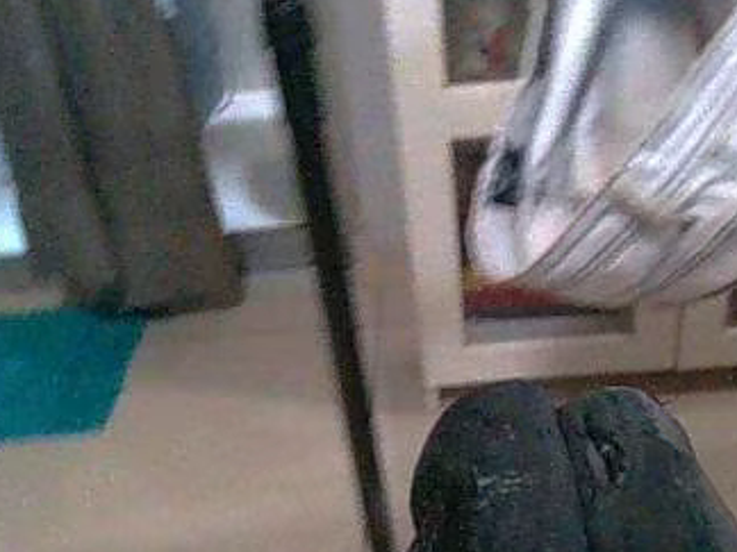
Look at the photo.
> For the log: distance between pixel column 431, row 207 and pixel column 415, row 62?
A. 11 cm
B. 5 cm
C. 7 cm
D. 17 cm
D.
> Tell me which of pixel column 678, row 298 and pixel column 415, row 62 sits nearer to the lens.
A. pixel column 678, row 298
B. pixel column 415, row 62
A.
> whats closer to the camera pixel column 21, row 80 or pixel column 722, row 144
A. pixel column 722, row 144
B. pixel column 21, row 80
A.
